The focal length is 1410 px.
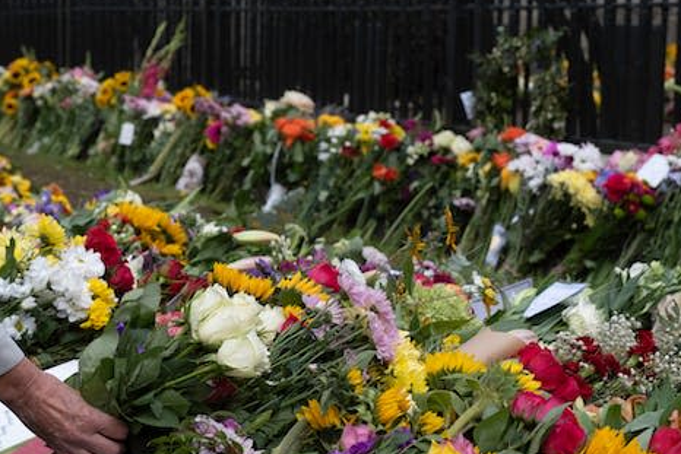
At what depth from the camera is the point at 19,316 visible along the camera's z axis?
11.3 feet

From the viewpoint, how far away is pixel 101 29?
11.8 meters

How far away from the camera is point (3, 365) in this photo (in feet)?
7.46

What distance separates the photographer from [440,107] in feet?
26.4

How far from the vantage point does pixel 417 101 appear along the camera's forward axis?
8195mm

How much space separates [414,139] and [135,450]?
15.3 feet

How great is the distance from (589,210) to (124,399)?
133 inches

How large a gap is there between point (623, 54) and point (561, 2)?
0.51m

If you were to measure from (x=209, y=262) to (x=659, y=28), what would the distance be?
11.3 feet

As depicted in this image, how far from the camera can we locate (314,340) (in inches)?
112

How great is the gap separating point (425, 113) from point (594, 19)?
49.6 inches

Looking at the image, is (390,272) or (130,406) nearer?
(130,406)

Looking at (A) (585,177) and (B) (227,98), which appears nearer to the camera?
(A) (585,177)

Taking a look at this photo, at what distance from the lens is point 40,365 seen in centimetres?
343

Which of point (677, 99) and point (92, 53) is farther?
point (92, 53)

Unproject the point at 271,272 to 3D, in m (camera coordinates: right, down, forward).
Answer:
(-0.18, 0.12, 3.64)

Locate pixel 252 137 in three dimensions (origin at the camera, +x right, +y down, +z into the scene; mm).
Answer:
(-532, -537, 8471)

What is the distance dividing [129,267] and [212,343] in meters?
1.01

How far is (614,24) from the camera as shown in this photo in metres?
6.92

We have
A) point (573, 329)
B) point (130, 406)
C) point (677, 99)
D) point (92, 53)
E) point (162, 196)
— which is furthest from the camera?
point (92, 53)

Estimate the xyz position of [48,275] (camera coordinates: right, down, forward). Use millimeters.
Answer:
(-710, 117, 3397)

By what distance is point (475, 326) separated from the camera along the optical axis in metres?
3.31

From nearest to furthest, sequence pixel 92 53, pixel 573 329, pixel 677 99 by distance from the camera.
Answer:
pixel 573 329
pixel 677 99
pixel 92 53
